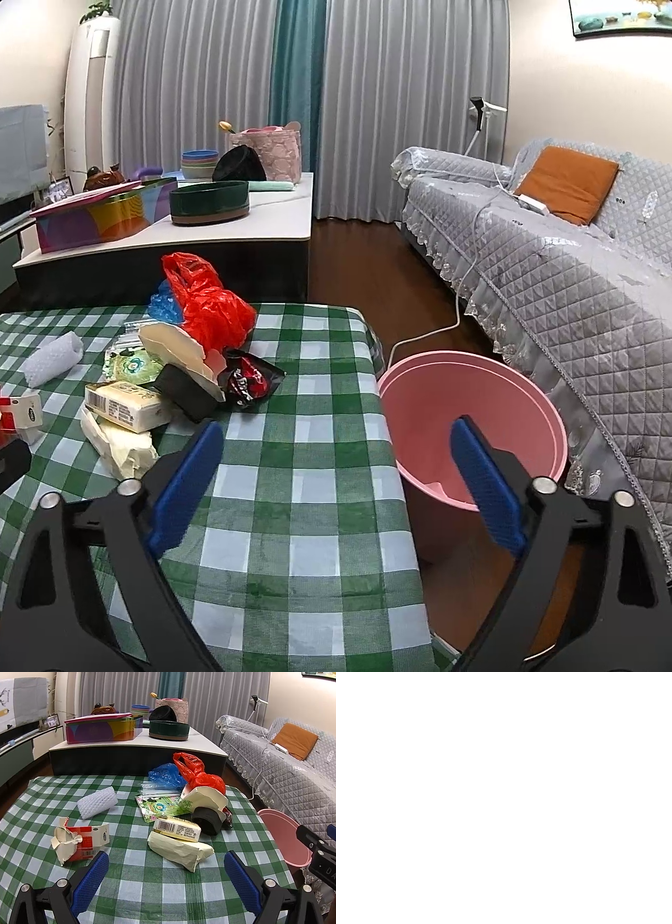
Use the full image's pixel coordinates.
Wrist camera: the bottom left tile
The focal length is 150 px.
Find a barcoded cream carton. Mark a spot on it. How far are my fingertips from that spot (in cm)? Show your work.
Where the fingertips would meet: pixel (167, 849), depth ≈ 13.1 cm
Barcoded cream carton: pixel (178, 829), depth ≈ 23.2 cm
Forward = object depth − fingertip depth = 23.2 − 13.1 = 10.1 cm
Right of the fingertips ≈ 1.8 cm
Down from the fingertips ≈ -0.5 cm
Distance = √(forward² + right² + down²) = √(10.1² + 1.8² + (-0.5)²) = 10.3 cm
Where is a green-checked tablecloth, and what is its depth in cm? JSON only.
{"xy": [143, 895], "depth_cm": 17.9}
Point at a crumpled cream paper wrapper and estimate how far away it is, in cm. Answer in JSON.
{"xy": [179, 851], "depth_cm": 20.9}
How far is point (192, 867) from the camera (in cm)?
20.9
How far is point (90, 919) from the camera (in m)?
0.136
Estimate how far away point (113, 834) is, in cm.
25.9
